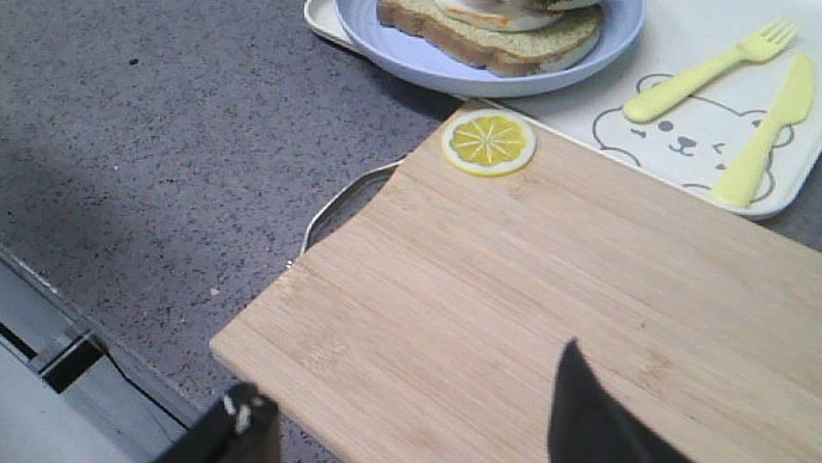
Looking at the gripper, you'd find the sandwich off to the right in this shot.
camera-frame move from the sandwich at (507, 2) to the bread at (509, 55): 3 mm right, 33 mm down and 8 mm forward
